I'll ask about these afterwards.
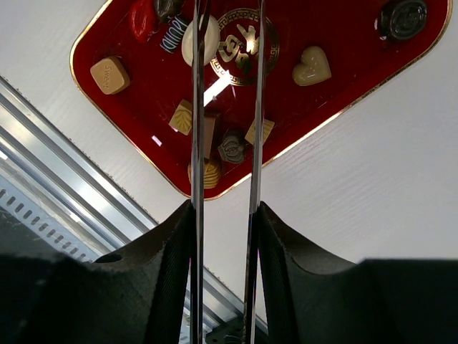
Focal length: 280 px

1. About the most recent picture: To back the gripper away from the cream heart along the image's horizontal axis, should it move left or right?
Left
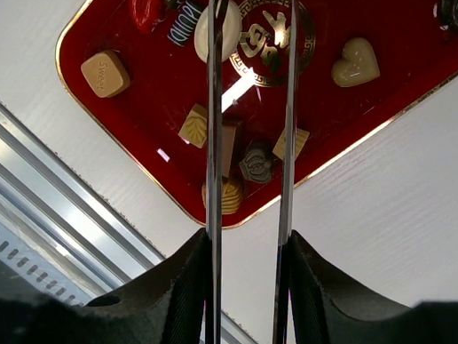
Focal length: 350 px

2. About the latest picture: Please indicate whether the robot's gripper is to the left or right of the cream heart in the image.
Left
